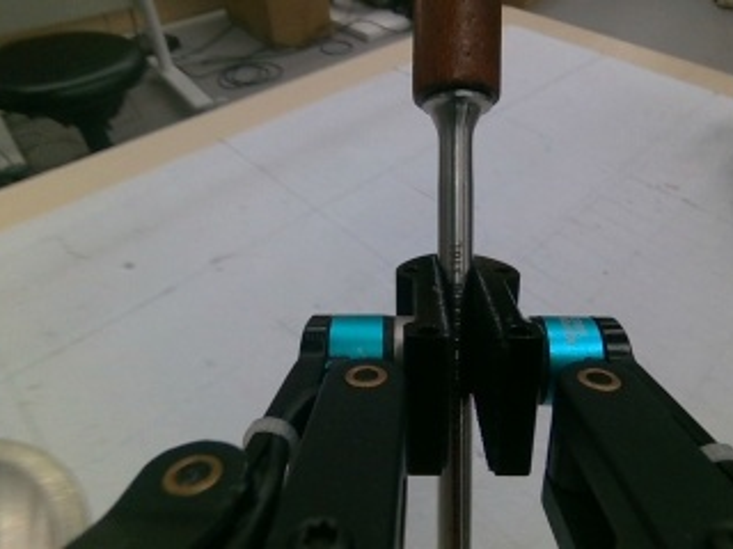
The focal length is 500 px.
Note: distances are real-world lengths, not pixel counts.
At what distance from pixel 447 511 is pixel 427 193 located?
0.299 meters

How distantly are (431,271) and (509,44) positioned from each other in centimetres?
55.6

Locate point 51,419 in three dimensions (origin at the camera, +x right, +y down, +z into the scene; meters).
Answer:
(-0.151, 0.070, 0.251)

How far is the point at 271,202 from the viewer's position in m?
0.366

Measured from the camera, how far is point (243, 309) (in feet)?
0.966

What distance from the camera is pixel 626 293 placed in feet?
0.946

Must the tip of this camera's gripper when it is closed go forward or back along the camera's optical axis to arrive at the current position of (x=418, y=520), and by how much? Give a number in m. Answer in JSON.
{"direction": "forward", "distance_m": 0.095}

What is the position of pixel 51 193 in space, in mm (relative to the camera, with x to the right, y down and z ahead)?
(-245, -64, 408)

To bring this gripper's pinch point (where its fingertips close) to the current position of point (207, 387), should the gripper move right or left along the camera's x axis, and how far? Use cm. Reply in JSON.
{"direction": "left", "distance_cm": 9.9}

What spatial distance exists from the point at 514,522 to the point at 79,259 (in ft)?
0.978

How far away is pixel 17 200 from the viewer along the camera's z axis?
0.405m

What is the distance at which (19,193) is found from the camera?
1.358 ft

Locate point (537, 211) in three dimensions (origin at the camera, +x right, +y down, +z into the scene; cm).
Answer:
(12.2, -4.5, 34.7)

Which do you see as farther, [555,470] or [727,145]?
[727,145]

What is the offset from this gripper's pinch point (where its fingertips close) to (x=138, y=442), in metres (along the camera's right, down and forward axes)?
(-0.124, 0.071, 0.127)

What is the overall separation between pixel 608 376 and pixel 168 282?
0.952 feet

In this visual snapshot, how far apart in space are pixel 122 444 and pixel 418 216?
22.1 cm

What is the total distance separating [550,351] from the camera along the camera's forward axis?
7.8 cm

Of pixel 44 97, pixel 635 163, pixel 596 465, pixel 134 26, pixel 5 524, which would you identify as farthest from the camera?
pixel 134 26

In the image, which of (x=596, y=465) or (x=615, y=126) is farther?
(x=615, y=126)

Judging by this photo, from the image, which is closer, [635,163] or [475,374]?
[475,374]

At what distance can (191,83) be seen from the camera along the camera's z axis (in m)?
1.845

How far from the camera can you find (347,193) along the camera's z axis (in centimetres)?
37.0

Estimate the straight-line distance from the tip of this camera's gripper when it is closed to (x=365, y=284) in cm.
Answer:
19.3

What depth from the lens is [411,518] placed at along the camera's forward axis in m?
0.208

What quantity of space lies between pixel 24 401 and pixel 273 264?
14.5 centimetres

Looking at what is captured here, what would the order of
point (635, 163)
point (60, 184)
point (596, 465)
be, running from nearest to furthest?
point (596, 465)
point (635, 163)
point (60, 184)
